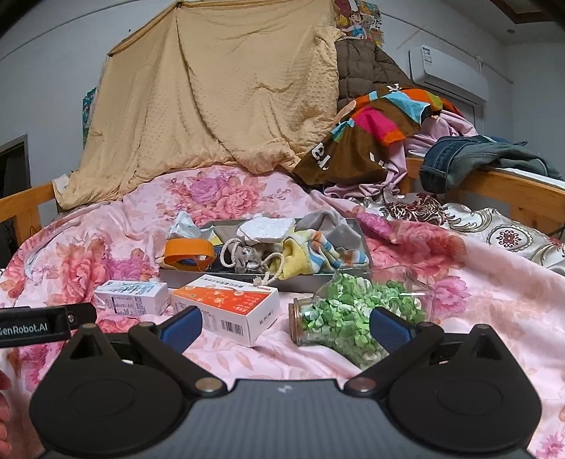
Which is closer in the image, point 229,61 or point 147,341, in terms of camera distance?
point 147,341

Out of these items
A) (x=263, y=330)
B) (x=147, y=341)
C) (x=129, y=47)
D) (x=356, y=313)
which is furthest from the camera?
(x=129, y=47)

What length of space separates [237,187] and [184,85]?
2.106ft

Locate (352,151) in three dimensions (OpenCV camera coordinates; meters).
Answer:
(0.193, -0.273, 0.714)

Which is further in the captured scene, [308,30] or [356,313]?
[308,30]

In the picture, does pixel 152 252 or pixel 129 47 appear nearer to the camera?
pixel 152 252

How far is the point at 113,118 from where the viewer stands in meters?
0.948

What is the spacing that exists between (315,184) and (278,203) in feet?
0.467

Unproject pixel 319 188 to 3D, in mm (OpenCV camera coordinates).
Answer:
(108, -185, 842)

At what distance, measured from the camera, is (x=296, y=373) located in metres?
0.248

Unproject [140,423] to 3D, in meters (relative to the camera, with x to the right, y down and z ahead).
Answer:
(-0.029, 0.035, 0.037)

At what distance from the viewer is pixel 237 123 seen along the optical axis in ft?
3.282

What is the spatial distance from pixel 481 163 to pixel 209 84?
1.105m

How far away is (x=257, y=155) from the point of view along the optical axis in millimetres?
848

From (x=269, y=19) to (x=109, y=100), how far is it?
3.098 feet

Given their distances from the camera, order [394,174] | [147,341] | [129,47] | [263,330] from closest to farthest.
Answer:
[147,341] < [263,330] < [394,174] < [129,47]

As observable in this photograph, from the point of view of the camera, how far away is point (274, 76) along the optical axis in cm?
105.5

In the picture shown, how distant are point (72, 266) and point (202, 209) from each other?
463 mm

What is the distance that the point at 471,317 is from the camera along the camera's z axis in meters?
0.253

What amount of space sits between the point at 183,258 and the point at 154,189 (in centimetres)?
49.5

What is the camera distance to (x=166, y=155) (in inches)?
34.27

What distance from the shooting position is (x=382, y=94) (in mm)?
780

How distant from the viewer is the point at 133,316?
316 mm
